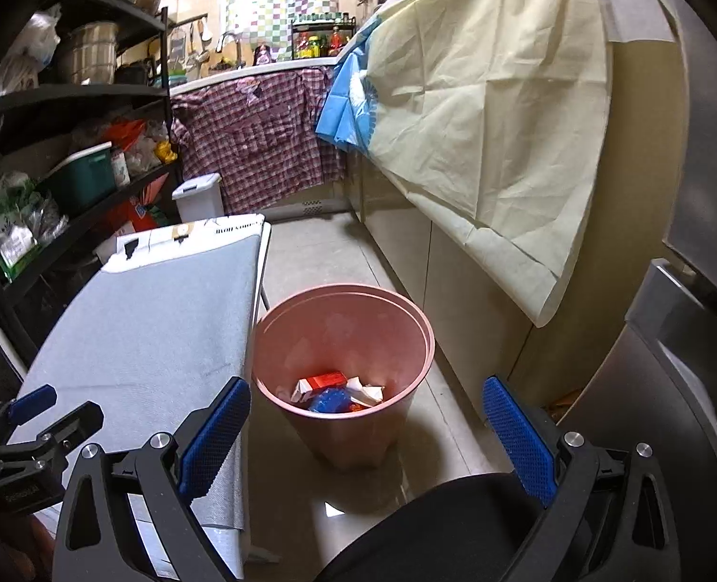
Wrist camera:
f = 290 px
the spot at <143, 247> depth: 57.4 cm
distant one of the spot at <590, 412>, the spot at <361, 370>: the spot at <361, 370>
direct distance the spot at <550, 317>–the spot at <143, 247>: 79.7 cm
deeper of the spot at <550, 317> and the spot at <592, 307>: the spot at <592, 307>
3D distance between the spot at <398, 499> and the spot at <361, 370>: 26.4 cm
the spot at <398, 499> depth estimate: 42.0 cm
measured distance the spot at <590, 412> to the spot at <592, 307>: 17.6 cm
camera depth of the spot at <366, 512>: 40.5 cm
